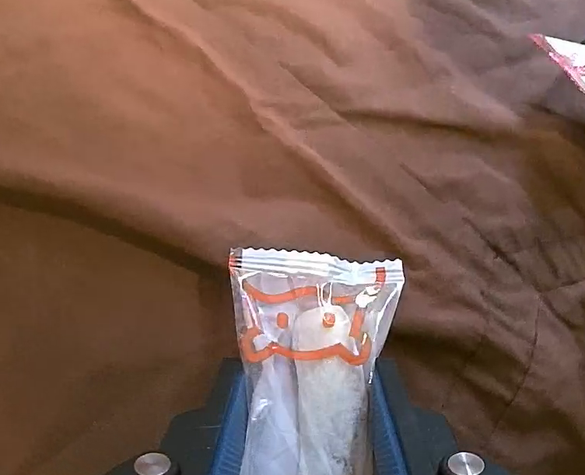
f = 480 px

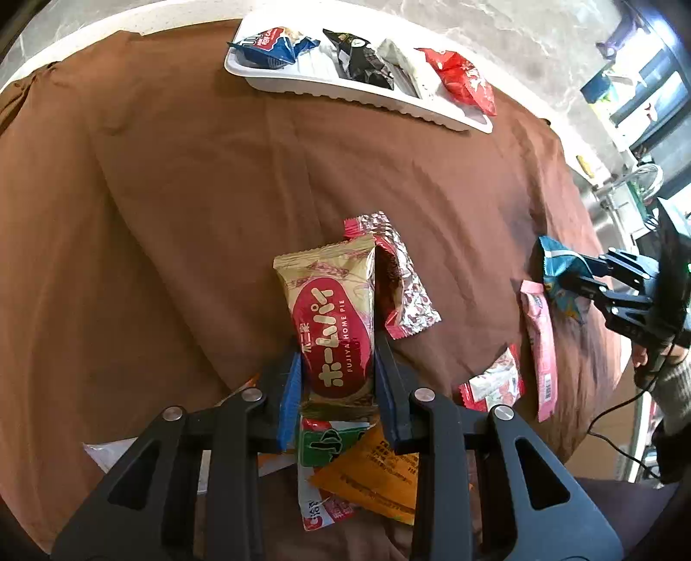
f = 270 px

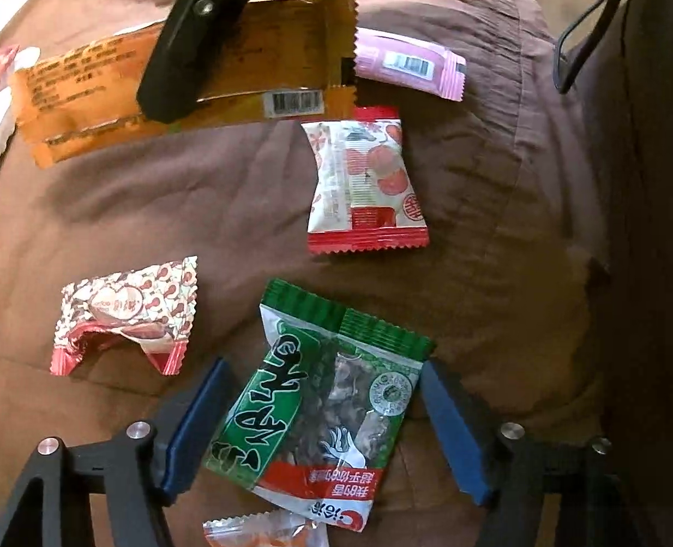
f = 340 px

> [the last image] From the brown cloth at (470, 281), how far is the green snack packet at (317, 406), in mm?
75
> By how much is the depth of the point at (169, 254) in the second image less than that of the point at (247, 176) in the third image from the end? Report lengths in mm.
51
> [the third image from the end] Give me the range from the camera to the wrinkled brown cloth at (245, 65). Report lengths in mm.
203
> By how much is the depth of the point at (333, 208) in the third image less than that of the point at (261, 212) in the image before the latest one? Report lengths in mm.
27
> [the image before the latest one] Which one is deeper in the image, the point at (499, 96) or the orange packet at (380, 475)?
point at (499, 96)
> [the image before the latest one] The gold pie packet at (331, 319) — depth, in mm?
105
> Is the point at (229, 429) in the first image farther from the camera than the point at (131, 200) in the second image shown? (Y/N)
N
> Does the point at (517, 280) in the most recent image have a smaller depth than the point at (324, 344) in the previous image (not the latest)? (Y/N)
N
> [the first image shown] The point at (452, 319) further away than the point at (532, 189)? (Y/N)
N
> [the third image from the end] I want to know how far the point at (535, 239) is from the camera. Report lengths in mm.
190
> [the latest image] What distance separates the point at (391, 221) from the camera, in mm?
131
